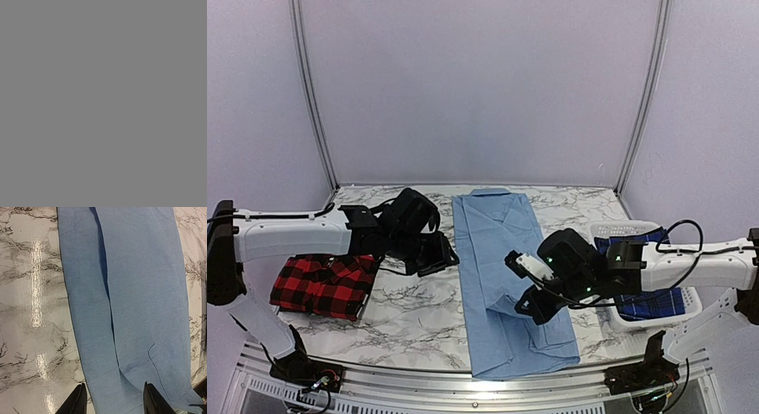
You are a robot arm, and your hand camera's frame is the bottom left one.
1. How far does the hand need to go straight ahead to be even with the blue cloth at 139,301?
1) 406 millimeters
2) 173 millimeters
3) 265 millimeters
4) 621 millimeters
2
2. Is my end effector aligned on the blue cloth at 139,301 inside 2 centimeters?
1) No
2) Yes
1
